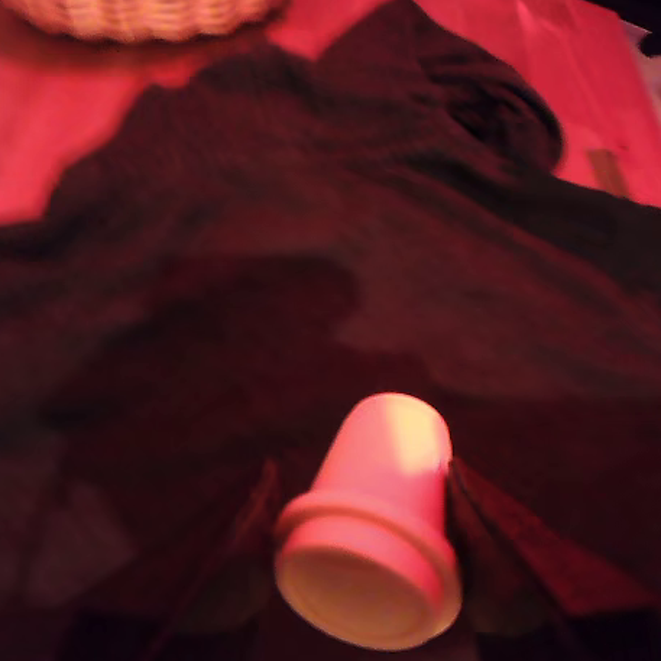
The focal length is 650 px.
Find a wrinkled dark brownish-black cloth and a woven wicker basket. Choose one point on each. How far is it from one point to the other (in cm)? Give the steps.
Wrinkled dark brownish-black cloth: pixel (297, 237), depth ≈ 30.4 cm
Woven wicker basket: pixel (88, 12), depth ≈ 41.3 cm
Difference across the image ≈ 20.9 cm
Depth difference = 41.3 - 30.4 = 10.9 cm
Distance = √(difference across the image² + depth difference²) = √(20.9² + 10.9²) = 23.6 cm
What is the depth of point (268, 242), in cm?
30.1
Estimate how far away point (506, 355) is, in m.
0.304
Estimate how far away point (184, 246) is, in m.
0.298
